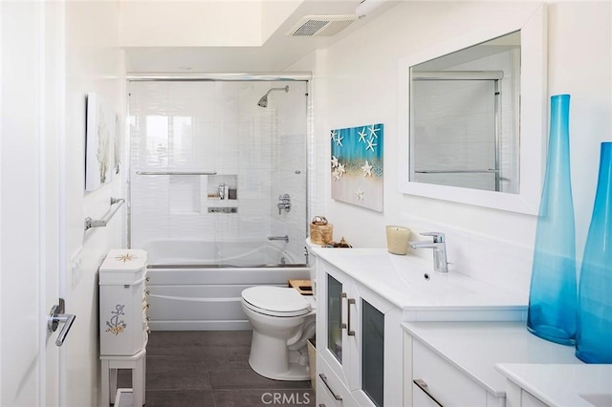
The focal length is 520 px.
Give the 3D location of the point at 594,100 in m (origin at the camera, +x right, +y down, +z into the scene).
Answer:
(0.78, -0.28, 1.41)

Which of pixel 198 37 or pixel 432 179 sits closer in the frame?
pixel 432 179

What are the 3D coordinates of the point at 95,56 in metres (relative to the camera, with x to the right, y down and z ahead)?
(-1.01, -0.70, 2.48)

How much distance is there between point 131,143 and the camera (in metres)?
4.36

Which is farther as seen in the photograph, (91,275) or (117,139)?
(117,139)

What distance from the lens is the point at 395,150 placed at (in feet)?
8.82

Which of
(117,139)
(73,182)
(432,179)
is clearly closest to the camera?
(73,182)

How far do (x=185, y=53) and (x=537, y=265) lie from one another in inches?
123

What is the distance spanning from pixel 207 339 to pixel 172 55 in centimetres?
217

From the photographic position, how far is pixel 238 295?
4207mm

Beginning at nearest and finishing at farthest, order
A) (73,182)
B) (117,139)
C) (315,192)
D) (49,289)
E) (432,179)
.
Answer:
(49,289), (73,182), (432,179), (117,139), (315,192)

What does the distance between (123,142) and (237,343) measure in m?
1.77

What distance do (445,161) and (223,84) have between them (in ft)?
8.97

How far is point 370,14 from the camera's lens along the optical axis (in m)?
2.85

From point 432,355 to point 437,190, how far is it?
995 millimetres

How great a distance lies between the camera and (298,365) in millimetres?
3344

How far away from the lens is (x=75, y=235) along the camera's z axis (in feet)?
6.25

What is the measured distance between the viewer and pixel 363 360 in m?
1.94

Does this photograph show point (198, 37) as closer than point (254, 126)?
Yes

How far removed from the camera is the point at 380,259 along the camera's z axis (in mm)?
2355

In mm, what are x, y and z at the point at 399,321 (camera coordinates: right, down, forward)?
(286, 362, 1596)

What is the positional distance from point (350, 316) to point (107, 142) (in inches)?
58.8

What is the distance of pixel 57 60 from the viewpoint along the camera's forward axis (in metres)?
1.58
